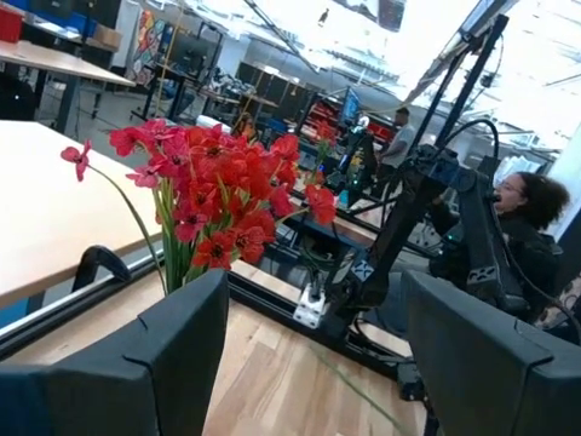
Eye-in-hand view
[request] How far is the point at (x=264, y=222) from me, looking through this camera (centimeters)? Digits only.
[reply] 32.1
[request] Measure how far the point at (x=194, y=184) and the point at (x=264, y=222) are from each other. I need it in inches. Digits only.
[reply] 2.5
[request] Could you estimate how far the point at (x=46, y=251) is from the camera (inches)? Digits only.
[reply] 26.9
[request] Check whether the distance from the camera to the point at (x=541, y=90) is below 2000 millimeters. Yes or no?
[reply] no
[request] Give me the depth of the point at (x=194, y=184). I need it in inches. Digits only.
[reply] 12.2
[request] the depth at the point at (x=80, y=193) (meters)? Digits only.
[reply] 0.962
